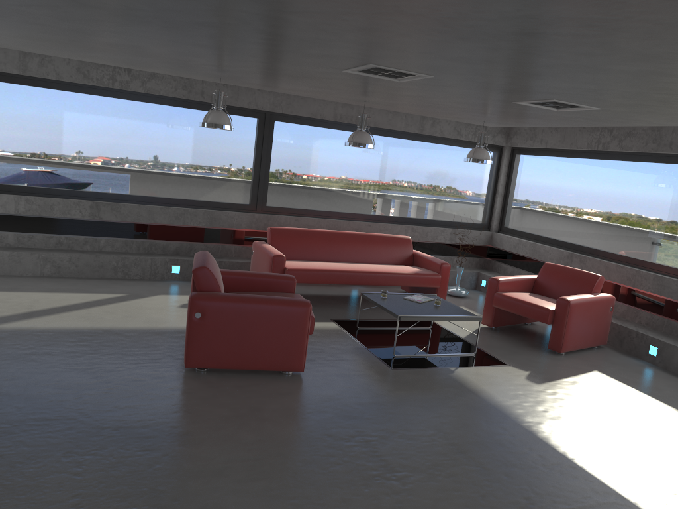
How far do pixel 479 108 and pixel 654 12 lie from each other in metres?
4.19

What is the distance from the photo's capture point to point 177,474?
341 centimetres

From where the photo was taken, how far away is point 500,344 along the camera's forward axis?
687 cm

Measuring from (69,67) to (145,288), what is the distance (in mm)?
2947

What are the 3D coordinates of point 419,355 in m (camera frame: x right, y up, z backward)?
(0.84, -1.05, -6.10)

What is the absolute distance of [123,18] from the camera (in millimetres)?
3832

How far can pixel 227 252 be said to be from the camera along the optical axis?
8619 mm

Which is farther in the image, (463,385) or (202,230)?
(202,230)

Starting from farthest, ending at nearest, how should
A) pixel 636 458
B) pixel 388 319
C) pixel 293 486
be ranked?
pixel 388 319
pixel 636 458
pixel 293 486

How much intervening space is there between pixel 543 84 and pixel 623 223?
437cm

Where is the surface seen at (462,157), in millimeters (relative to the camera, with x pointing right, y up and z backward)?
(2098, 1648, -9977)

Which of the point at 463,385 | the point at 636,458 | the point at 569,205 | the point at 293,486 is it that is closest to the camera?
the point at 293,486

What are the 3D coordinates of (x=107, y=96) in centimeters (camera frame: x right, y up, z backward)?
(-304, 207, -771)

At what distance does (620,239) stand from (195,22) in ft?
21.6

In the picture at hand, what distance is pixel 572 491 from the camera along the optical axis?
12.3 feet

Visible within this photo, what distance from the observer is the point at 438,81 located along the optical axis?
4927 millimetres

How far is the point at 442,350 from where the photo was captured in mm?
6404

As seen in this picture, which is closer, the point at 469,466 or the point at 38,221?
the point at 469,466

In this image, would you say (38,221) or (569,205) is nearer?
(38,221)

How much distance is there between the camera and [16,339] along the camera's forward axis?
17.1 feet

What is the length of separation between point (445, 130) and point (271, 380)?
6.00 metres

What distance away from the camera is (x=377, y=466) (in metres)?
3.77

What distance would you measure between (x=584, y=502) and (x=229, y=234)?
20.1 ft
